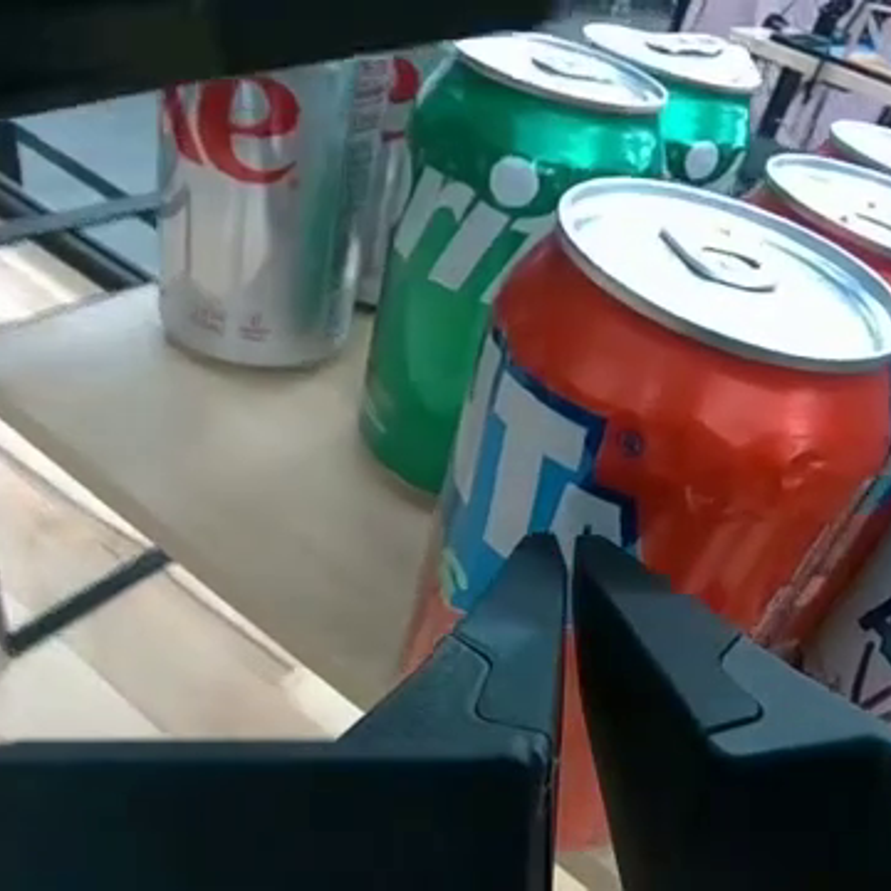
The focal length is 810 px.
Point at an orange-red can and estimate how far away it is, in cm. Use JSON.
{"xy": [711, 421], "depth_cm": 10.2}
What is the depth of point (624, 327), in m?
0.104
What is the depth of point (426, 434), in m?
0.225
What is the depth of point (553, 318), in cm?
11.1
